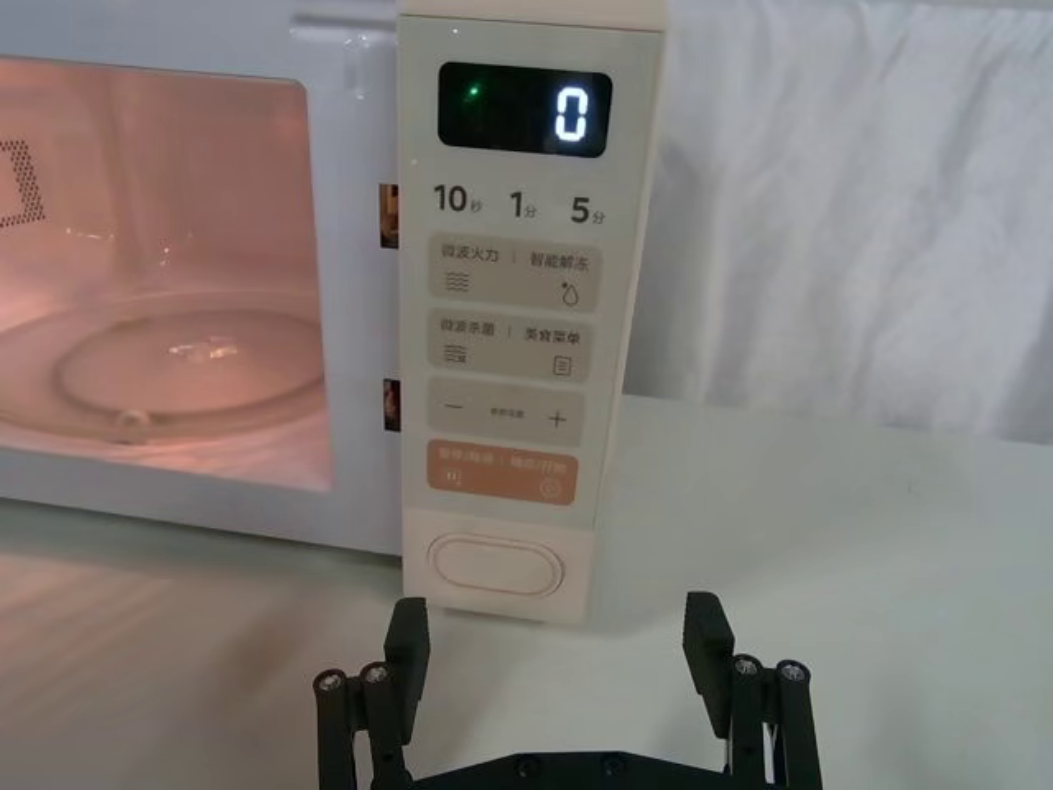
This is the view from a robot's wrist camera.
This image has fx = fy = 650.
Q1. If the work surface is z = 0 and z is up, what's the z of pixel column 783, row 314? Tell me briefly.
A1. Its height is 59 mm.

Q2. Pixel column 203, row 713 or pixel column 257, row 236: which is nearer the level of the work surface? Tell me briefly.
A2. Pixel column 203, row 713 is lower.

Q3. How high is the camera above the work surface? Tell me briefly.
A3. It's 228 mm up.

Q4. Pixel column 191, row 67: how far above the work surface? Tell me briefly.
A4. It's 222 mm up.

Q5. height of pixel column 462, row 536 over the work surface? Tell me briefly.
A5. Its height is 55 mm.

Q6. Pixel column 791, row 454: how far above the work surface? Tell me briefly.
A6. Its height is 0 mm.

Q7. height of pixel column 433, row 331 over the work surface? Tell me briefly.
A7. It's 144 mm up.

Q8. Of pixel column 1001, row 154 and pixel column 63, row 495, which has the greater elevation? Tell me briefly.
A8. It's pixel column 1001, row 154.

